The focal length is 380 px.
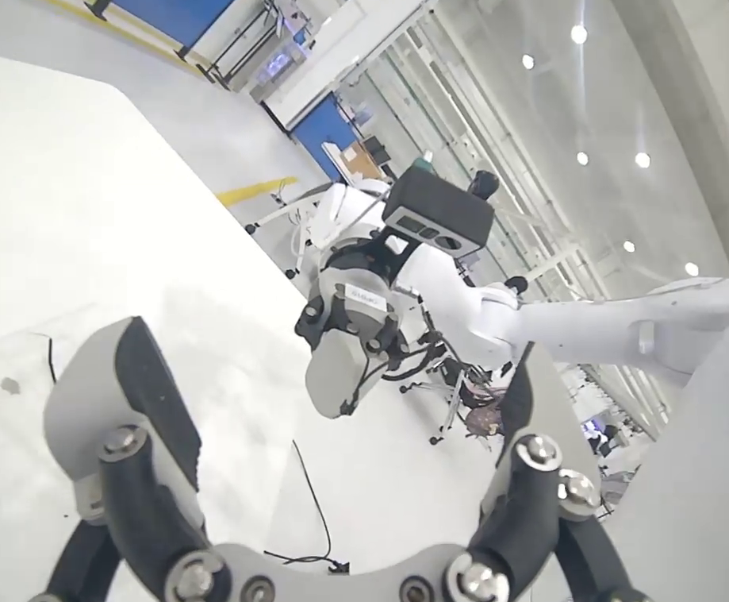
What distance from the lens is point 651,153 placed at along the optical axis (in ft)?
14.655

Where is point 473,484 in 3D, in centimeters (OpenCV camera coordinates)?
(88.7, 149.4, 302.7)

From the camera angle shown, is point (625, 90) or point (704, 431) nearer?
point (704, 431)

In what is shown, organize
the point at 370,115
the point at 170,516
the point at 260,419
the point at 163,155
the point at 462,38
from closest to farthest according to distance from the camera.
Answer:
the point at 170,516 → the point at 260,419 → the point at 163,155 → the point at 462,38 → the point at 370,115

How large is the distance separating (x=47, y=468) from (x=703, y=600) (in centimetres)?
46.8

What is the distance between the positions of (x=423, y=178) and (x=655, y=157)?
5562mm

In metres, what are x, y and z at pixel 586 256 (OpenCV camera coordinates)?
(3.190, -0.627, 5.661)

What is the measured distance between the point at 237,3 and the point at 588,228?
16.884 ft

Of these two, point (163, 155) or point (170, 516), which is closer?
point (170, 516)

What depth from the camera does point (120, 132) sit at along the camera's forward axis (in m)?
0.584

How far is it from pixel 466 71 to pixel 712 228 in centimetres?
360.2

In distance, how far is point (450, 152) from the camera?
5829mm

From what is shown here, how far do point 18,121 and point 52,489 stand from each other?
0.418m

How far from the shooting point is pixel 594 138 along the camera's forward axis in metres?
4.924

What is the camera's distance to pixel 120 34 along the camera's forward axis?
286.4cm

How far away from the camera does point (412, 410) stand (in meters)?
3.032

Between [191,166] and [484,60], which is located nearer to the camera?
[191,166]

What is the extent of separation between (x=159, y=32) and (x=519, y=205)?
486.6 centimetres

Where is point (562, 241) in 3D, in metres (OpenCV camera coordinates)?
(2.875, -0.852, 5.729)

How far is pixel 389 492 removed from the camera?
195.1 centimetres

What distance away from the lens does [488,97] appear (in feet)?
17.250

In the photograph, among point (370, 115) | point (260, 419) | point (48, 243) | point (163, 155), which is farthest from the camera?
point (370, 115)

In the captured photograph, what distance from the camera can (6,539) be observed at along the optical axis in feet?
0.586
